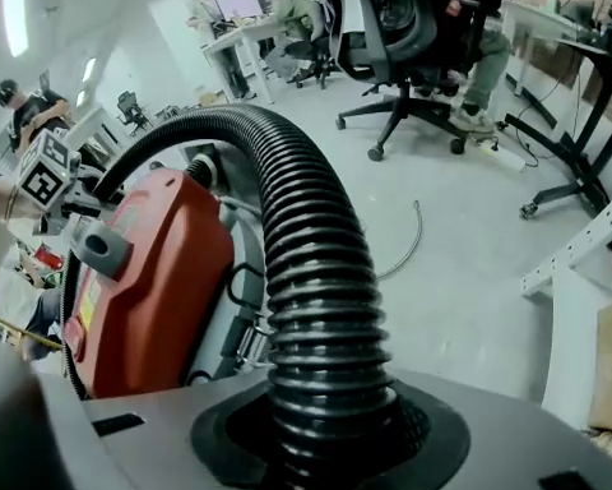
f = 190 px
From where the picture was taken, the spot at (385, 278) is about 50 centimetres away.
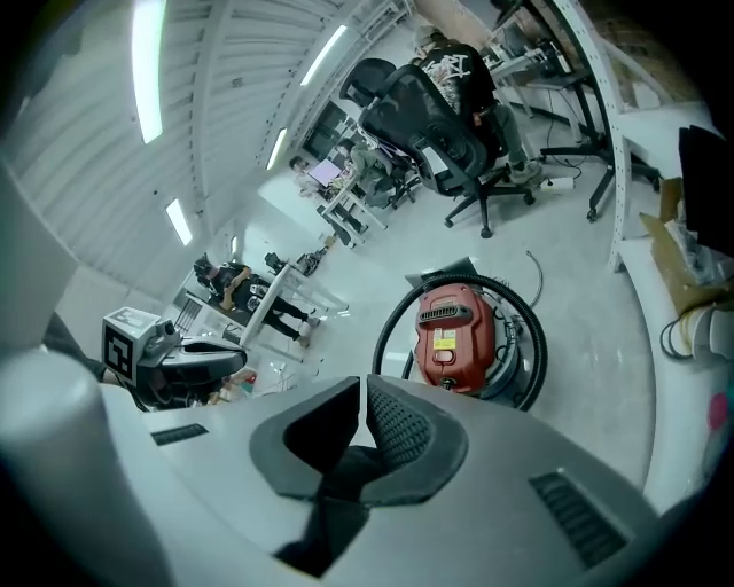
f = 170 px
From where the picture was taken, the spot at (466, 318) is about 39 centimetres away.
